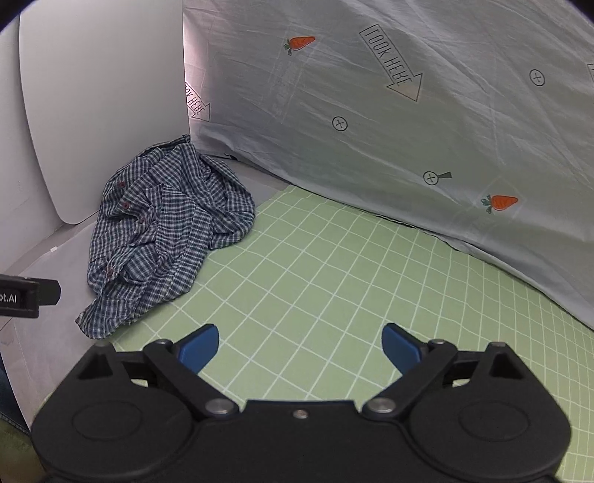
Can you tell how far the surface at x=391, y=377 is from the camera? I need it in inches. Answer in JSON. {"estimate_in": 10.3}
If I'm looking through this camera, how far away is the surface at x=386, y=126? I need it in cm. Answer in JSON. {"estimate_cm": 39.7}
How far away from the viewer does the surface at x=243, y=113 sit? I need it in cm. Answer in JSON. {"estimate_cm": 52.8}
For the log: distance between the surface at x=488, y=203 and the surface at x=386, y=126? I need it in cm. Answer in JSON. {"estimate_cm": 21.6}
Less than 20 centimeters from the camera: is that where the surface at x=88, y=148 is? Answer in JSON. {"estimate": false}
